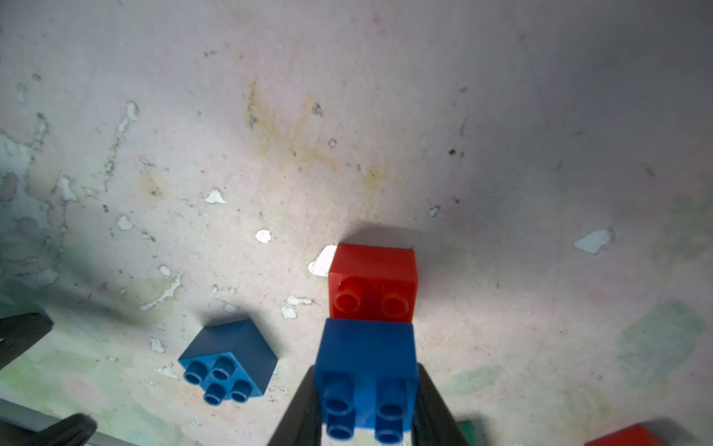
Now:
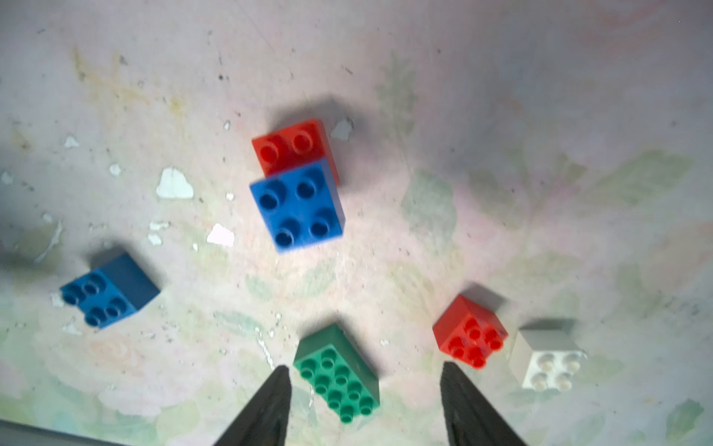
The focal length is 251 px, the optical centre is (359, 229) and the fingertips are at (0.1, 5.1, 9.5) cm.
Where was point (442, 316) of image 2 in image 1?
[603, 437]
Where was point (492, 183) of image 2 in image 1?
out of view
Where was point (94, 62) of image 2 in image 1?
[276, 106]
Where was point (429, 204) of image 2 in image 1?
[661, 337]
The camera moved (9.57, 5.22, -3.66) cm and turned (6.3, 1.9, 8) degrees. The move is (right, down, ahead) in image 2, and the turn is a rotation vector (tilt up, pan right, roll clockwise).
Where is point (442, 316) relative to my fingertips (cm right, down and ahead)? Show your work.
Same point in image 1: (603, 437)
Lens distortion: small
Without the rotation = (603, 437) rotated by (-6.3, -1.9, -8) degrees = (639, 440)
Disparity in x = 639 - 442 = 197 px
Pixels from centre = 639 - 359 = 280 px
Depth = (focal length × move right - pixels from centre × move ahead) / disparity = (251 × 9.57 - 280 × (-3.66)) / 197 = (2402.07 - (-1024.8)) / 197 = 3426.87 / 197 = 17.4 cm
Right of the camera ≈ 5.8 cm
Down from the camera ≈ 5.6 cm
From the fingertips = (right, down, depth) - fingertips = (5.8, 5.6, 17.4) - (0.1, 5.1, 9.5) = (5.7, 0.5, 7.9) cm
Between the fingers? no
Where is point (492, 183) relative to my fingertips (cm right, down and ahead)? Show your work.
Same point in image 1: out of view, so can't triangulate
Depth ≈ 14.4 cm
Right of the camera = (x - centre x) × depth / focal length = (492 - 359) × 14.4 / 251 = 7.6 cm
Down from the camera = (y - centre y) × depth / focal length = (183 - 229) × 14.4 / 251 = -2.6 cm
From the fingertips = (right, down, depth) - fingertips = (7.6, -2.6, 14.4) - (0.1, 5.1, 9.5) = (7.5, -7.7, 4.9) cm
Between the fingers? no
